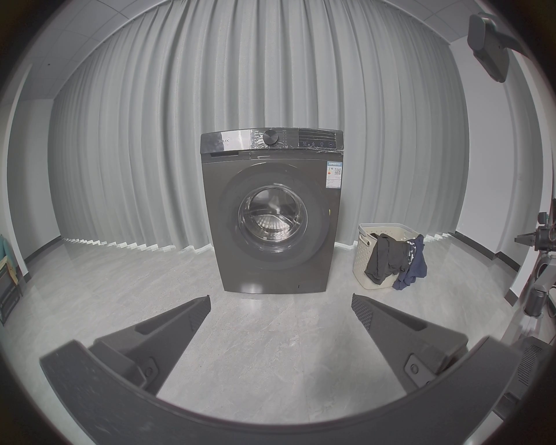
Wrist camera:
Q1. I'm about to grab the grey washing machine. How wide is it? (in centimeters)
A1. 58.0 centimetres.

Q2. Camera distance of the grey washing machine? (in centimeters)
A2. 57.5 centimetres.

